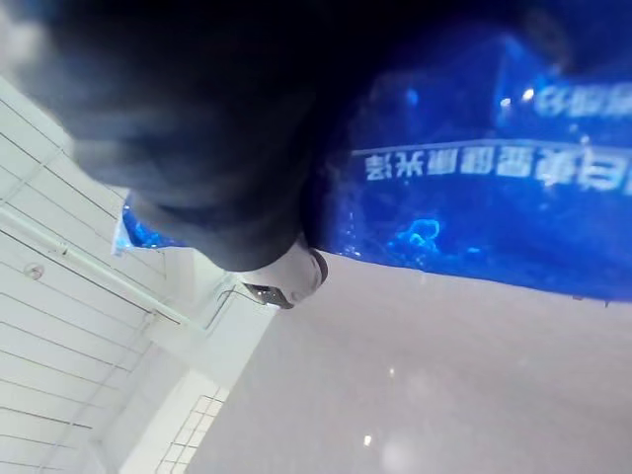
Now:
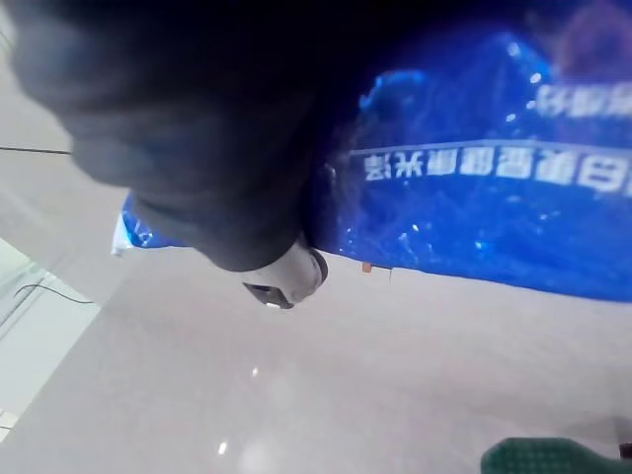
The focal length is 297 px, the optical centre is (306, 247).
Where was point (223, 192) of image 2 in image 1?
on the gripper
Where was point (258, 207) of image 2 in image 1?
on the gripper
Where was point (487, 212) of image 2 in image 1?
on the gripper
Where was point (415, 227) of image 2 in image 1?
moved
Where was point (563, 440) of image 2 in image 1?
out of view
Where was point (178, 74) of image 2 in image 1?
on the gripper
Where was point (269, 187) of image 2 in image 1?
on the gripper
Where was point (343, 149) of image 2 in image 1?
on the gripper
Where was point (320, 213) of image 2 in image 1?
on the gripper
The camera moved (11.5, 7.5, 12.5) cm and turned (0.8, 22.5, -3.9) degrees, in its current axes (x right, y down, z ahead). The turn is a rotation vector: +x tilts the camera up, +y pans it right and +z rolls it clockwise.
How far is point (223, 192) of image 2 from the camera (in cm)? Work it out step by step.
Match in image 1: it moves with the camera, so can't triangulate
Depth ~ 6.2 cm
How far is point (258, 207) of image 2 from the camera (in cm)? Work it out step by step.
Match in image 1: it moves with the camera, so can't triangulate
Depth ~ 6.8 cm
